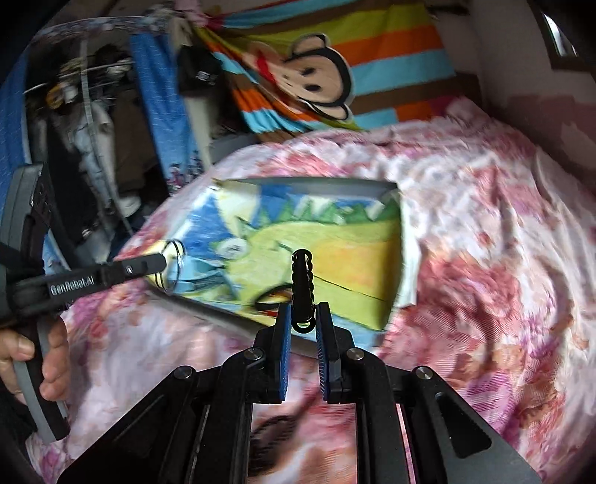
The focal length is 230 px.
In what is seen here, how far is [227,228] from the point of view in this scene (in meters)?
0.366

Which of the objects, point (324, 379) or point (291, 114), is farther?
point (291, 114)

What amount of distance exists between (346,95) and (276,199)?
4.065 feet

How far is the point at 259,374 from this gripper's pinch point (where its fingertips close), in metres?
0.063

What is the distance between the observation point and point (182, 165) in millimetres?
1021

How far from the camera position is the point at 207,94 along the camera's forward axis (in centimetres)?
116.8

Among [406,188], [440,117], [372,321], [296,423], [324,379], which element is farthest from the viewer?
[440,117]

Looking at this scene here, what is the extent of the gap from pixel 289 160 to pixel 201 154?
989 millimetres

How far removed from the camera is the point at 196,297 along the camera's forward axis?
26.3 cm

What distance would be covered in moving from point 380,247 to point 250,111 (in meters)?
1.156

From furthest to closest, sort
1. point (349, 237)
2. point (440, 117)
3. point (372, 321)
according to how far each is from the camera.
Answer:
point (440, 117), point (349, 237), point (372, 321)

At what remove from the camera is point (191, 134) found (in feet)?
3.489

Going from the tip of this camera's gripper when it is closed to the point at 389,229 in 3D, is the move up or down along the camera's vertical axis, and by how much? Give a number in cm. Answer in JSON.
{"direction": "up", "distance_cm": 6.4}

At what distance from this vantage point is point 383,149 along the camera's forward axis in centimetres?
80.3

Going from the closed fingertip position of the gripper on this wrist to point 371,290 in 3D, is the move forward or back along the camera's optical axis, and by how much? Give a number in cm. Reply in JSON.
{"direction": "forward", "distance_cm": 9.9}

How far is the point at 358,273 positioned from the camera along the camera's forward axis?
0.250 metres

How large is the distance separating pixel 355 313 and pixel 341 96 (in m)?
1.438

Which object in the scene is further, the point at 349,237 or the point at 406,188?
the point at 406,188

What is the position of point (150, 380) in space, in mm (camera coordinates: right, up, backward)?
(-164, -143, -183)

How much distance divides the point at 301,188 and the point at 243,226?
0.383ft

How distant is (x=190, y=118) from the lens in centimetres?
112.6

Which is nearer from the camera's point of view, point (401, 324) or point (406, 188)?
point (401, 324)

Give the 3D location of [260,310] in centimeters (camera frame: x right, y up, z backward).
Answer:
(-3.8, -5.8, -21.8)

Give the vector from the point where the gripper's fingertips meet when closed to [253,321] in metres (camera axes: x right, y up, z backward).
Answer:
(-0.050, -0.038, -0.103)

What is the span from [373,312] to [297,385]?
0.101m

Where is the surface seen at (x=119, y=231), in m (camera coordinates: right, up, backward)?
(-1.030, 0.116, -1.012)

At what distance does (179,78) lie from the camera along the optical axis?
0.858m
